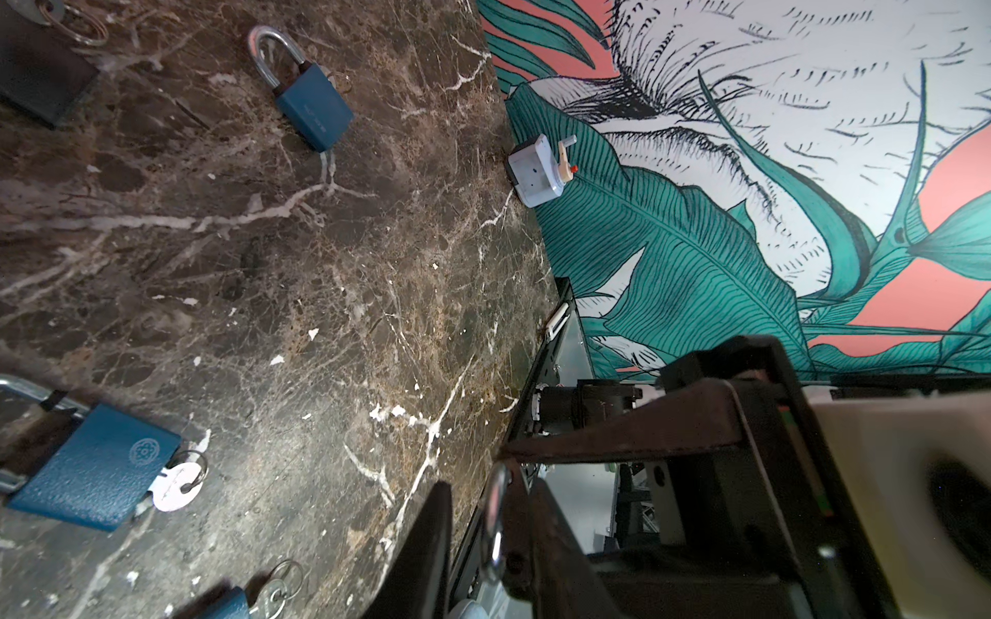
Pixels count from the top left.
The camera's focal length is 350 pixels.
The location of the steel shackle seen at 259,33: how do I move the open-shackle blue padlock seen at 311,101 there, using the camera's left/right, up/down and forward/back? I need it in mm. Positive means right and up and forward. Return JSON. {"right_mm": -22, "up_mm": 30, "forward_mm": -20}
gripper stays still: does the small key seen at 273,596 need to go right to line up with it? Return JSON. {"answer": true}
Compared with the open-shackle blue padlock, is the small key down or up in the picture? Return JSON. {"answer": "down"}
